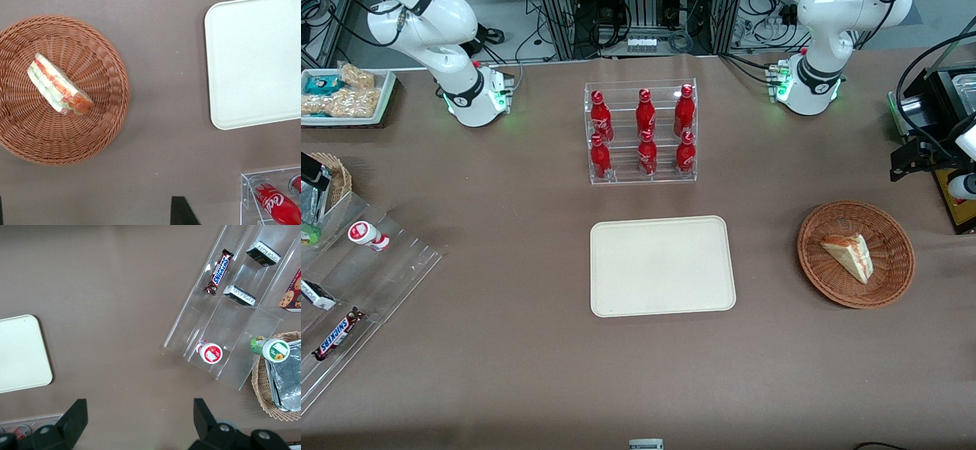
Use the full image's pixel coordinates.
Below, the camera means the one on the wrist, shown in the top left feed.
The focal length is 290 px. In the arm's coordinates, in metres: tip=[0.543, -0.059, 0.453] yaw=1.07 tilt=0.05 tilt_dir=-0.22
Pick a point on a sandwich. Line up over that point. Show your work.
Sandwich: pixel (57, 84)
Going straight down, the gripper lands at: (99, 88)
Gap right in the picture ≈ -0.070 m
Gap up in the picture ≈ 0.021 m
Picture right, in the arm's axes = (cos(yaw), sin(yaw)) = (cos(1.07), sin(1.07)) = (0.480, 0.877)
Picture up, in the arm's axes = (-sin(yaw), cos(yaw)) = (-0.877, 0.480)
Move = gap right * picture right + gap up * picture up = -0.070 * (0.480, 0.877) + 0.021 * (-0.877, 0.480) = (-0.052, -0.051) m
New position = tip + move = (0.543, -0.059) + (-0.052, -0.051) = (0.491, -0.110) m
Length of the move = sqrt((-0.052)^2 + (-0.051)^2) = 0.073 m
Already lined up (within 0.02 m)? 0.073 >= 0.02, so no
